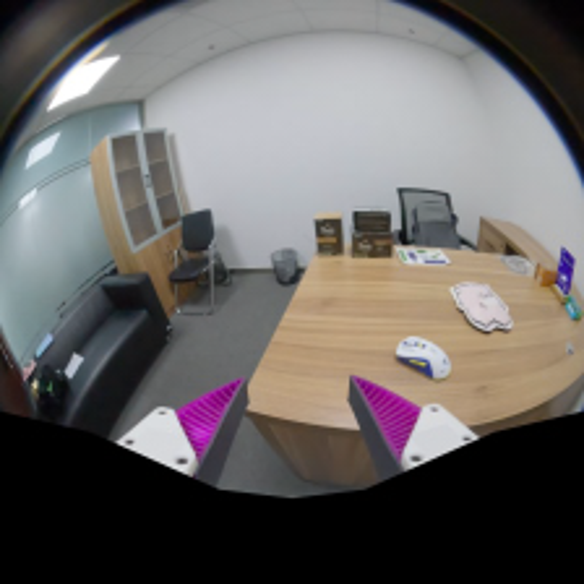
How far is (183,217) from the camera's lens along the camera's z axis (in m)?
2.008

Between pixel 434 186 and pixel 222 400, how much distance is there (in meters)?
2.067

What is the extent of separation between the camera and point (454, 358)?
1.188ft

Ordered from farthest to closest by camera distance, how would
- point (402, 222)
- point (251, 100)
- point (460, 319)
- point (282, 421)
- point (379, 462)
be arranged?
point (251, 100) > point (402, 222) > point (460, 319) > point (282, 421) > point (379, 462)

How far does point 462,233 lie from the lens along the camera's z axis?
1.590 metres

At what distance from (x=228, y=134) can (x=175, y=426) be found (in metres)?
2.323

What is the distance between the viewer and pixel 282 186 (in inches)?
74.85

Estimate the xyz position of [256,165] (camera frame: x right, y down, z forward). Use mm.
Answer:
(-325, -1150, 1845)

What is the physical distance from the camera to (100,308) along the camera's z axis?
1334mm

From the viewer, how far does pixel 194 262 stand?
2.093m

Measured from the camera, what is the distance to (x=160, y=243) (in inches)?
72.36

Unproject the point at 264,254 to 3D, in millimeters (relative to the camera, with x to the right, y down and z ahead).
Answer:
(-286, -383, 2322)

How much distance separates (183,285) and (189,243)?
0.433 m

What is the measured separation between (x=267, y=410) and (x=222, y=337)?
1.367m

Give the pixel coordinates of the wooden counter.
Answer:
[340, 340]

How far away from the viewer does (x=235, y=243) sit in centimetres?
234.9

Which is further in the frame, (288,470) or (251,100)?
(251,100)

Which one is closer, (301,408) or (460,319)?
(301,408)
